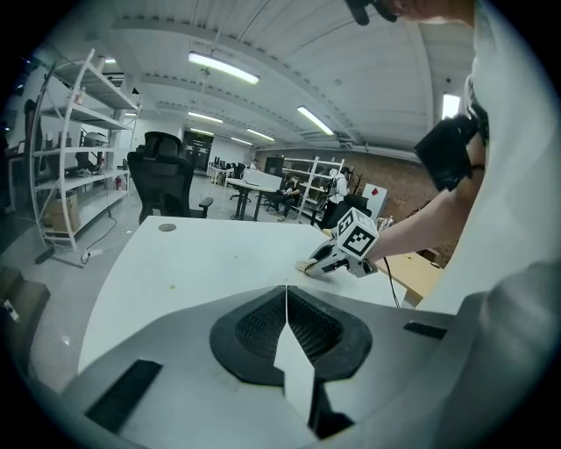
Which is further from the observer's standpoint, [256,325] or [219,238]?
[219,238]

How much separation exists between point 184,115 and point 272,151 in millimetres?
4231

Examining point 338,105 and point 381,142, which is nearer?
point 338,105

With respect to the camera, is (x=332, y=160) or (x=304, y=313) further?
(x=332, y=160)

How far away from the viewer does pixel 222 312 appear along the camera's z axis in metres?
0.171

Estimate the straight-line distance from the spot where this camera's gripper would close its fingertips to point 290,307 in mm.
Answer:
20

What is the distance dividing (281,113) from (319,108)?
1.266 m

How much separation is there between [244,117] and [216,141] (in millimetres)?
2168

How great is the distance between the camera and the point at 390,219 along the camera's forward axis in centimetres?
98.1

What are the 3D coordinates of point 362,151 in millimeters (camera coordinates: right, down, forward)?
(2249, -2053, 3191)

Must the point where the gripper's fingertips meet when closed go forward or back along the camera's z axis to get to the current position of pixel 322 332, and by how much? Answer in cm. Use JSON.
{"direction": "back", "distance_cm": 4.5}

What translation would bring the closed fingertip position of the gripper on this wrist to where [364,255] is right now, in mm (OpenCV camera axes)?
(162, 16, 142)

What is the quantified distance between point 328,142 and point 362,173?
151.1 centimetres

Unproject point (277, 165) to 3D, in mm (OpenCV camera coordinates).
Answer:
(-203, -1898, 4142)

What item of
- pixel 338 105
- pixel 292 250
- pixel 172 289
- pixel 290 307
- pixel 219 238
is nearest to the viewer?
pixel 290 307

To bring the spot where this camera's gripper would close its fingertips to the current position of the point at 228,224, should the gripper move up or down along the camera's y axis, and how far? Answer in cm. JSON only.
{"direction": "up", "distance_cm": 4.6}

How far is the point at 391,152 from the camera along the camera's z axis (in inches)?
100.33

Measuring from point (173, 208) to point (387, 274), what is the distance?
1.285 meters

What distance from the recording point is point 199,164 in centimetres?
548.6

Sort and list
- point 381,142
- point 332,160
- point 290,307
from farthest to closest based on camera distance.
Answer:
1. point 332,160
2. point 381,142
3. point 290,307

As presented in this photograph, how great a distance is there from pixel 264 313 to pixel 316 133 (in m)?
4.807

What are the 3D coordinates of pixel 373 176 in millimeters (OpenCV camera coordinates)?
(2436, -1254, 3075)

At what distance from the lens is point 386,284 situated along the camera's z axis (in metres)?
0.381

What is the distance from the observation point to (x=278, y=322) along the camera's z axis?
0.287ft

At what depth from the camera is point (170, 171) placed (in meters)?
0.610

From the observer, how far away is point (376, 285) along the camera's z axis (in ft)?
1.204

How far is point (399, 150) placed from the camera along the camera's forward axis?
7.831ft
